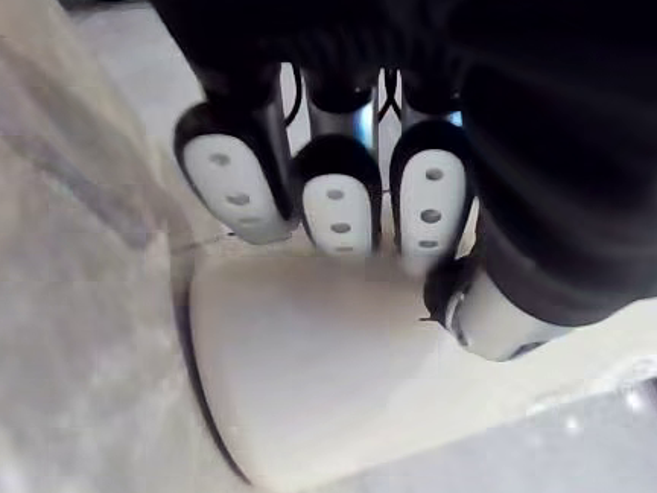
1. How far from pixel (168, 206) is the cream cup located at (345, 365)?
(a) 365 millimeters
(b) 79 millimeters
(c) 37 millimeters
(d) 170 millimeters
(b)
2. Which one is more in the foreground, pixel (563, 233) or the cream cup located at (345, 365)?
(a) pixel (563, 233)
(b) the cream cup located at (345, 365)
(a)
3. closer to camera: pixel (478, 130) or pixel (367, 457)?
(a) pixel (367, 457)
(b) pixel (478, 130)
(b)
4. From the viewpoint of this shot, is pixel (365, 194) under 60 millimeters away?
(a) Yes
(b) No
(b)
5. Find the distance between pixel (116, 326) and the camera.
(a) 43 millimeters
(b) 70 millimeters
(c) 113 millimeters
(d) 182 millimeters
(c)
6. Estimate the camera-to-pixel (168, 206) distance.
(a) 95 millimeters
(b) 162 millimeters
(b)
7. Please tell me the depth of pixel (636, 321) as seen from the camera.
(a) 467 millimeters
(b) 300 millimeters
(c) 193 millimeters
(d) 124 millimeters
(d)
